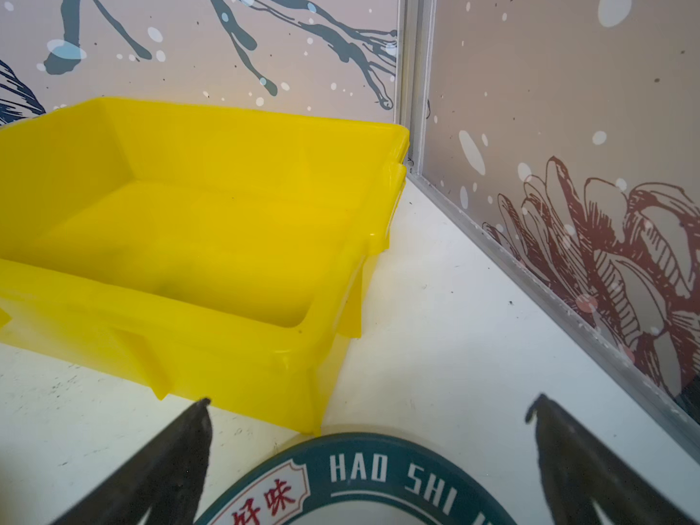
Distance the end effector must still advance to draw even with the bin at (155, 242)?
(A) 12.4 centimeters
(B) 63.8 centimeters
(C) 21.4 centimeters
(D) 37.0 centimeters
C
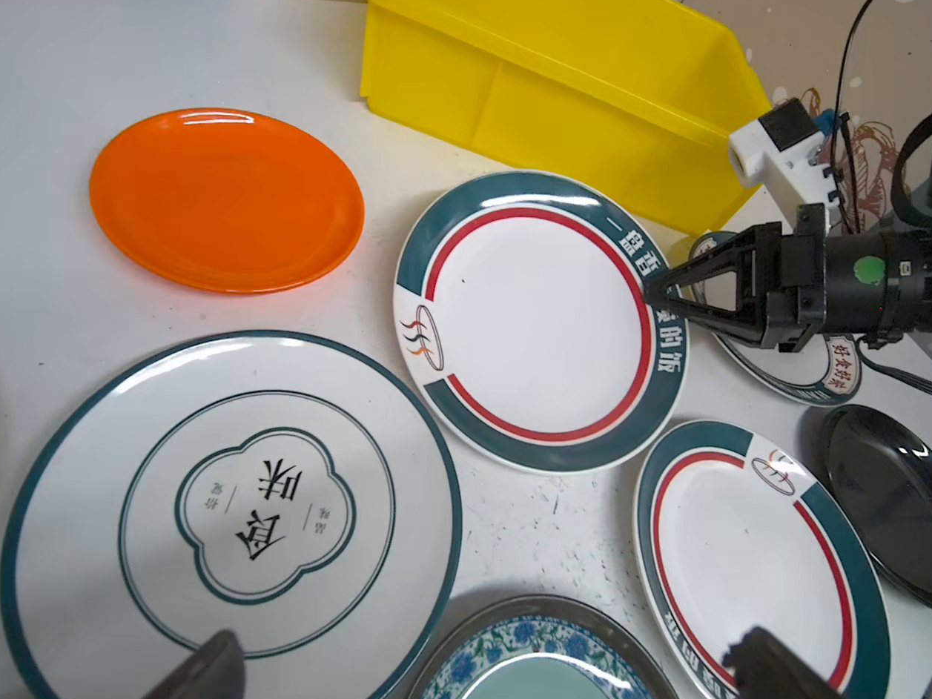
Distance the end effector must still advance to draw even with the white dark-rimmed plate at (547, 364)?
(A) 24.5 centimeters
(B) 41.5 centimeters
A
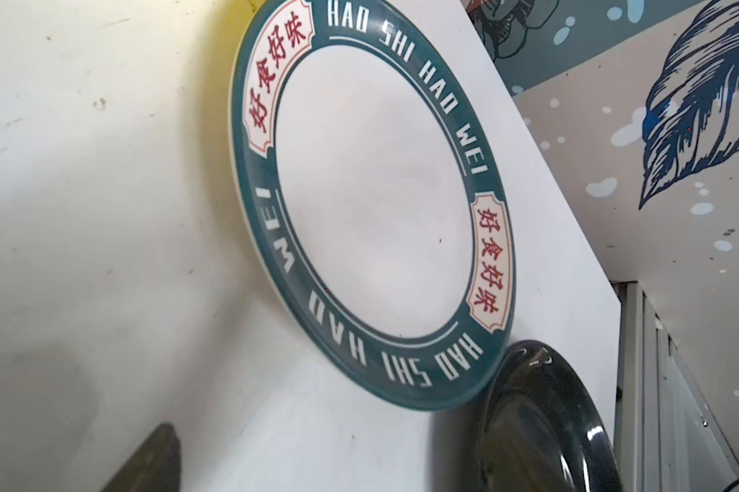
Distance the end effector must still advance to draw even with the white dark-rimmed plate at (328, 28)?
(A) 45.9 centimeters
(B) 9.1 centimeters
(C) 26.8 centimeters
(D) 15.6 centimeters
D
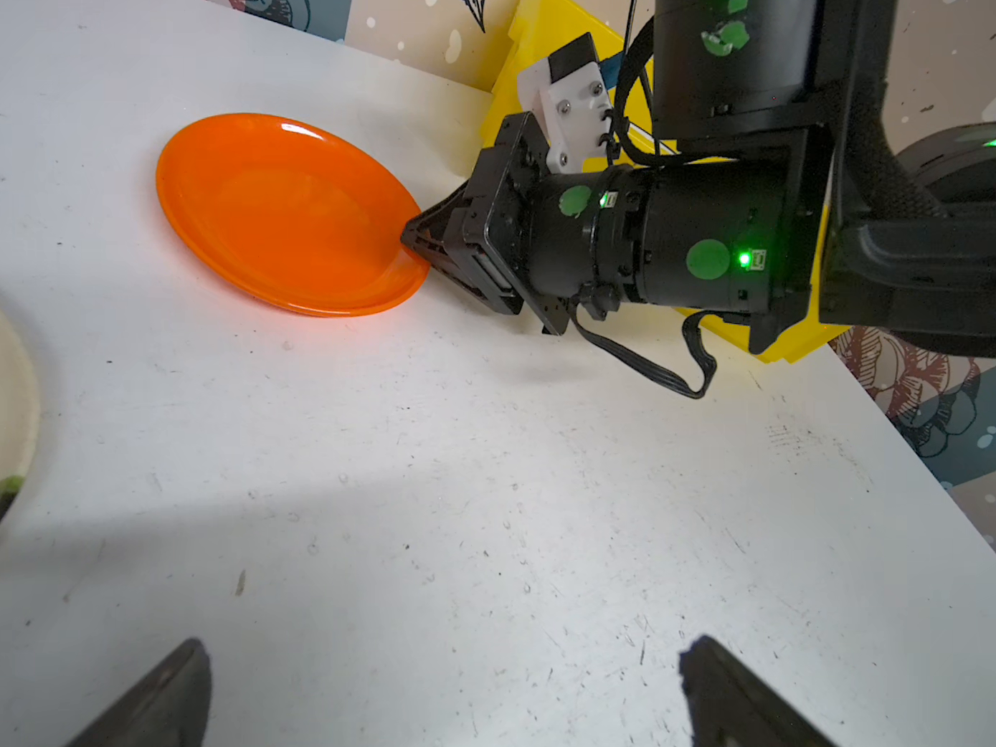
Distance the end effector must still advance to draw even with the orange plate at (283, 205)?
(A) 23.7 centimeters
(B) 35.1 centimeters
A
